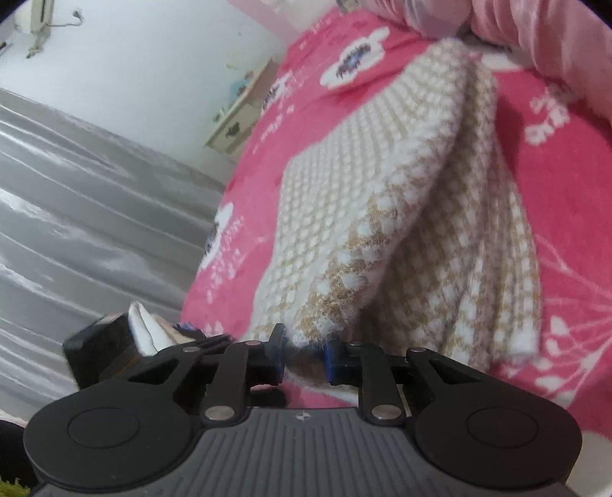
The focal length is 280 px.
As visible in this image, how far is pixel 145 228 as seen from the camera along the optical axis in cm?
132.9

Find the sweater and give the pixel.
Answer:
[375, 184]

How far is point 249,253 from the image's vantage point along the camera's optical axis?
53.1 cm

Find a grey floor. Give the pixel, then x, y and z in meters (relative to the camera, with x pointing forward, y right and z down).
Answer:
[84, 214], at (1.120, -1.100, -0.238)

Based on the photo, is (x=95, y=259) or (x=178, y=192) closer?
(x=95, y=259)

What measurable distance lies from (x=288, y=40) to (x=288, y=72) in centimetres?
39.0

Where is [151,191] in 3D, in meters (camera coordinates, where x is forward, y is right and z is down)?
(1.335, -0.804, -0.371)

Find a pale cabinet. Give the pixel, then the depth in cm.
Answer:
(245, 115), 125.4 cm

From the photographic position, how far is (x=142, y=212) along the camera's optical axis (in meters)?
1.317

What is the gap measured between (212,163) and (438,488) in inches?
72.69

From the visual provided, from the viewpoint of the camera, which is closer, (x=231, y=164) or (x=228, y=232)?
(x=228, y=232)

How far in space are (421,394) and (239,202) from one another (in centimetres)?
67.4

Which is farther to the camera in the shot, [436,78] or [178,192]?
[178,192]

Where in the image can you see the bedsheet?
(566,199)

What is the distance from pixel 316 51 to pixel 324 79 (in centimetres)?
31.3

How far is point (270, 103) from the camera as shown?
2.929 ft

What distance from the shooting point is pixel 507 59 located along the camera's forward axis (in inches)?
8.40

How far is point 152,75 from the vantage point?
121.3 centimetres

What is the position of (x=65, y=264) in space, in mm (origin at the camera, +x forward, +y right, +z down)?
(1046, -1162, 12)

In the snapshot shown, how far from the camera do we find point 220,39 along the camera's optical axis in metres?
1.147

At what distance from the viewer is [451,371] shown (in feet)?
0.232
